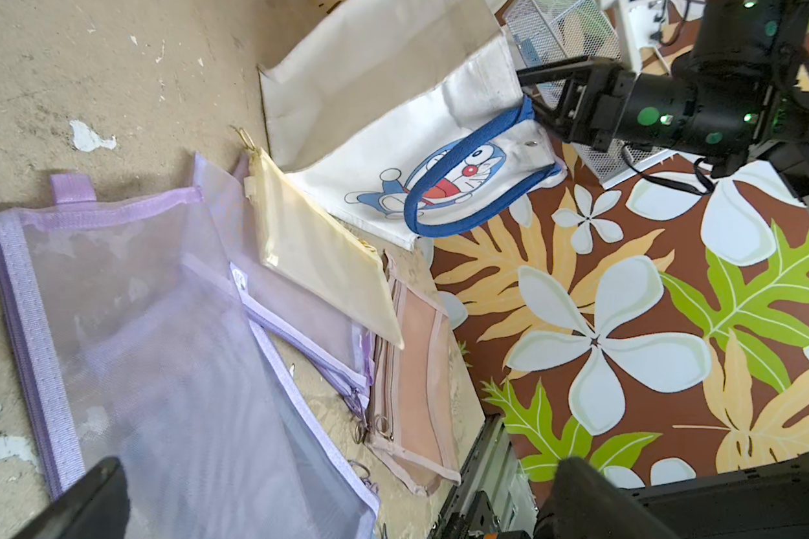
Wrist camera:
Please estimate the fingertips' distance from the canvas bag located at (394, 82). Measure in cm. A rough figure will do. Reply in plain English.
Distance from the fingertips to the canvas bag located at (394, 82): 36 centimetres.
